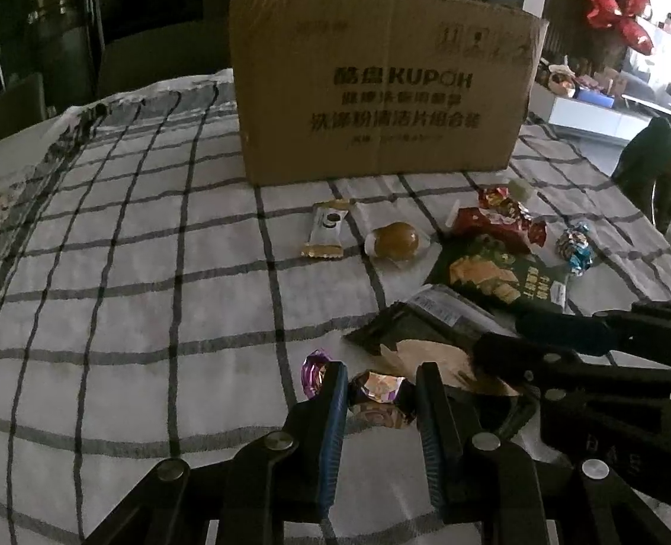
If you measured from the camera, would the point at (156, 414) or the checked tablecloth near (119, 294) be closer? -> the point at (156, 414)
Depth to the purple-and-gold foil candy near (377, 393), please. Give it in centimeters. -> roughly 11.8 centimeters
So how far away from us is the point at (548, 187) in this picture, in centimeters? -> roughly 29.4 centimeters
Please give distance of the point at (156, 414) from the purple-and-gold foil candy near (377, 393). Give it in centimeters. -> roughly 11.5 centimeters
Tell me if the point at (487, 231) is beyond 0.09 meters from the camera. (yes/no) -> yes
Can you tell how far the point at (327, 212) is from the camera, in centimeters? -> roughly 25.2 centimeters
